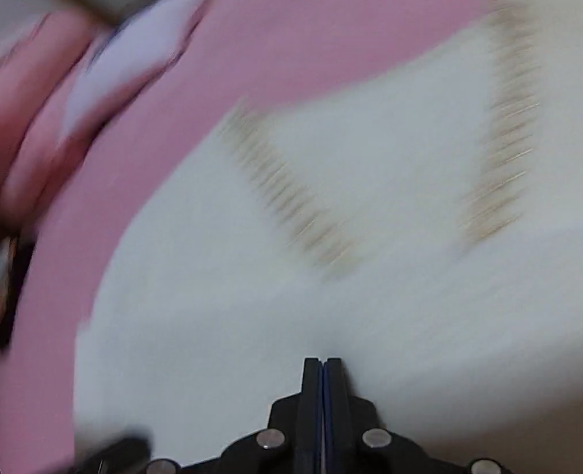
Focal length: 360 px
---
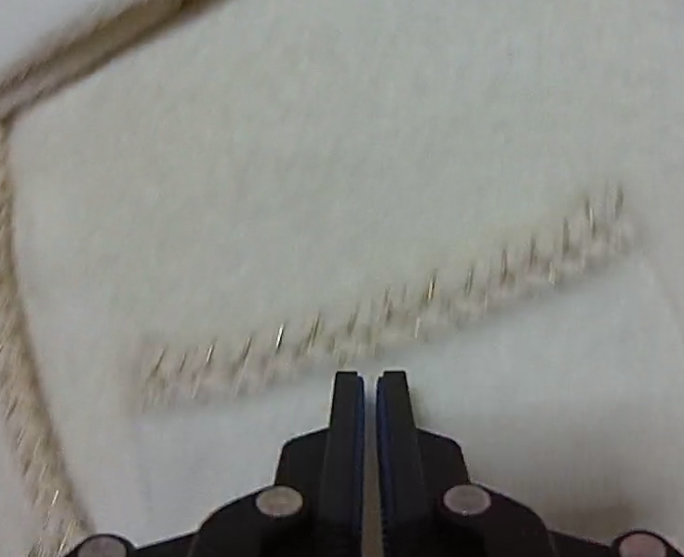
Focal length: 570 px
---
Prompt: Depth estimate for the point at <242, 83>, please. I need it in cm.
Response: 19 cm

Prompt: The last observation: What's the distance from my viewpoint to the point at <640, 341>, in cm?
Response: 14 cm

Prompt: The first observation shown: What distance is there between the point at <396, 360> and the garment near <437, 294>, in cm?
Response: 3 cm

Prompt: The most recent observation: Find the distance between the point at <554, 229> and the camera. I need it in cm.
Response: 15 cm

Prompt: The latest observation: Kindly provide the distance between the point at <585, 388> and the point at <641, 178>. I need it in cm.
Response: 6 cm

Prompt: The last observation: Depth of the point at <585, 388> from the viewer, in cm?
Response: 14 cm

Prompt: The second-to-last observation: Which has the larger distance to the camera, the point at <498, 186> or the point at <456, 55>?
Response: the point at <456, 55>

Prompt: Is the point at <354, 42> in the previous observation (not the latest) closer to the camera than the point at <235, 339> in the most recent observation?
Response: no

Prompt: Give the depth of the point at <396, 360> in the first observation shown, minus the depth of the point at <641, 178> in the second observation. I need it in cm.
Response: -3 cm

